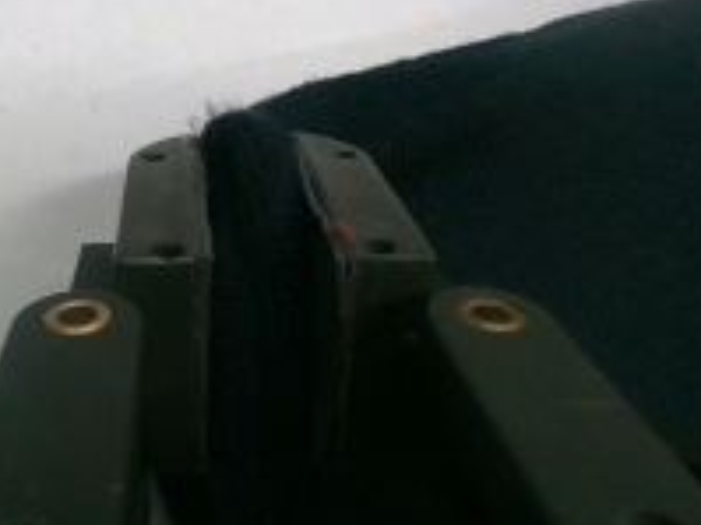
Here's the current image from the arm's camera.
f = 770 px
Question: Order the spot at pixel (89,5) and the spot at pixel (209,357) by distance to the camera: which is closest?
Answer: The spot at pixel (209,357).

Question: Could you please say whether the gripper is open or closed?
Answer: Partly closed, around some fabric

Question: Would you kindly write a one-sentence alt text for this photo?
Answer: A dark robotic gripper has a fold of dark knitted fabric between its two jaws, with a pale surface behind.

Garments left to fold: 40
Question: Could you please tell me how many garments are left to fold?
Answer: 40 garments

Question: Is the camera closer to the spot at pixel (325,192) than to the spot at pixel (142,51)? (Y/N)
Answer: Y.

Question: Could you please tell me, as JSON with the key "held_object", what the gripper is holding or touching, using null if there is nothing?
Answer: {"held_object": "dark fabric"}

